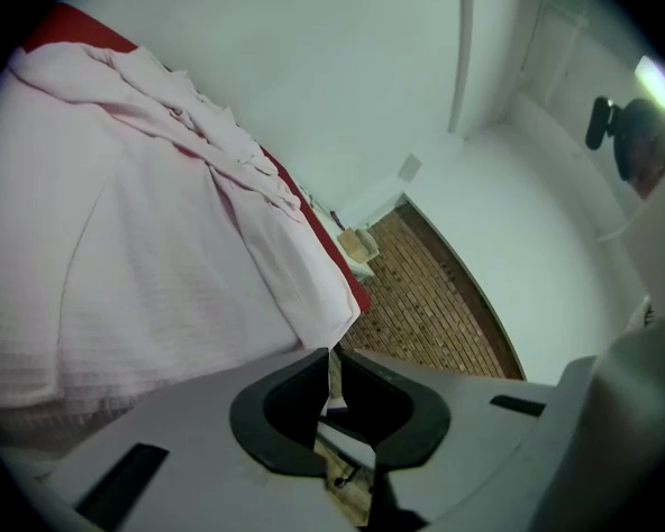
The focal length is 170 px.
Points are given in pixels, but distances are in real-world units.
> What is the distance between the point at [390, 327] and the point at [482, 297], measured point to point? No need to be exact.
34 in.
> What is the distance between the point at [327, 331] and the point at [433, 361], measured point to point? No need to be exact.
62 in.
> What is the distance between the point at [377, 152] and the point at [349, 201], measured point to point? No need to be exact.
18 in.
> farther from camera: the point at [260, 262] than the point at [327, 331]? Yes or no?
No.
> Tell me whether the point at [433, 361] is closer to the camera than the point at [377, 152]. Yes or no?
No.
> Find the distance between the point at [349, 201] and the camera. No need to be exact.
55 in.
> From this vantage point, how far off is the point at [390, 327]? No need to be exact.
56 in.
